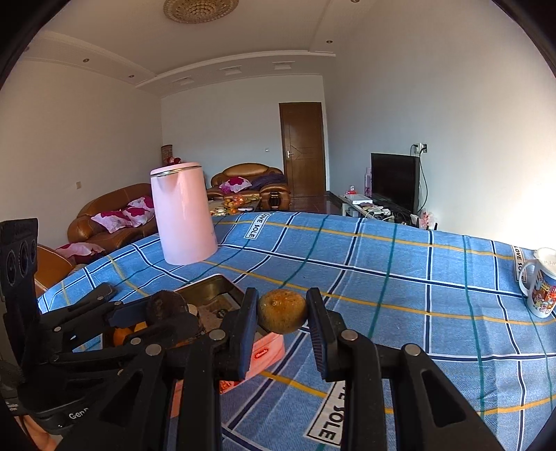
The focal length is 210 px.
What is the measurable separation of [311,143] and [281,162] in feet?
2.49

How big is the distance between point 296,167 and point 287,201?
1294 millimetres

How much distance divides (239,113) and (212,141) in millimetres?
814

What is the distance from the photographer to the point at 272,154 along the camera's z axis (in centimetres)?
414.5

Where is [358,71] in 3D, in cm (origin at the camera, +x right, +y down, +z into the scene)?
(102.2, -220.5, 201.4)

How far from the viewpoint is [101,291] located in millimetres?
315

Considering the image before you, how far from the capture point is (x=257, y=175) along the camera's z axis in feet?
12.57

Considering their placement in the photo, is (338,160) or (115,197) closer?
(115,197)

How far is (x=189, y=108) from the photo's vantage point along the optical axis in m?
3.61

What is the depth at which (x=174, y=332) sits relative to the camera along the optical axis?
115 millimetres

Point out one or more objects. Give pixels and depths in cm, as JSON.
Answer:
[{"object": "yellow-brown citrus fruit", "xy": [282, 311], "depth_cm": 10.3}]

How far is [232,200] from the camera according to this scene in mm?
2387

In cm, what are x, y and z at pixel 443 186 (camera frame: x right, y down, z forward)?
(116.3, -37.4, 116.4)

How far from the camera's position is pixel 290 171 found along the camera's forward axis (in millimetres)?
4344

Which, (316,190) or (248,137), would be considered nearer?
(248,137)

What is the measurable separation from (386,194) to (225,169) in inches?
131.52

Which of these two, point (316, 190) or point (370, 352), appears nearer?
point (370, 352)

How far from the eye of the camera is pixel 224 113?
12.265ft
